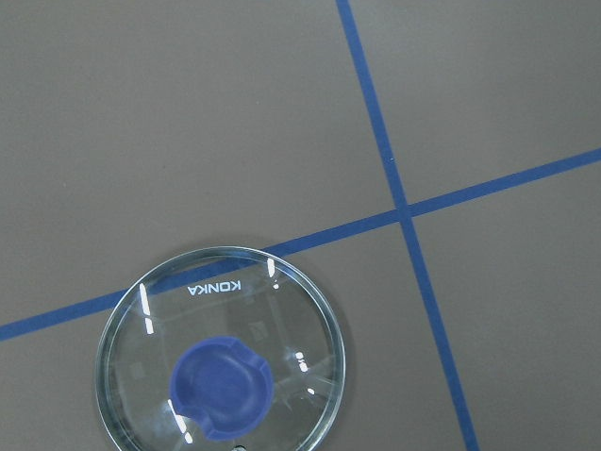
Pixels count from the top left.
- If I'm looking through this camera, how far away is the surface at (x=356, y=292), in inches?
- 13.1 in
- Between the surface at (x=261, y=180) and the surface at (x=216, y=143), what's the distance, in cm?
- 4.3 cm
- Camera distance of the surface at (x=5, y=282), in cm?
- 30.3 cm
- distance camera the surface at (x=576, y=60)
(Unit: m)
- 0.365 m
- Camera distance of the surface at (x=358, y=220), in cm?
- 33.6 cm
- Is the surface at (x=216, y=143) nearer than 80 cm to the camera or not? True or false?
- true
